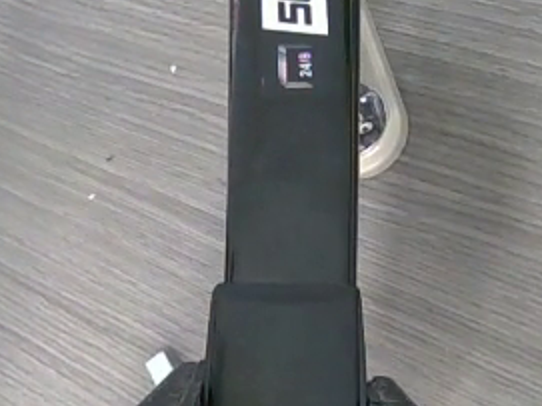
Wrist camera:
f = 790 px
Find out if the spot at (383, 35) is farther than 20 inches from the camera
=> No
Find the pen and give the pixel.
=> I don't see any pen in this image.
Given 8.1 inches, is the spot at (205, 315) nearer the camera than that?
=> No
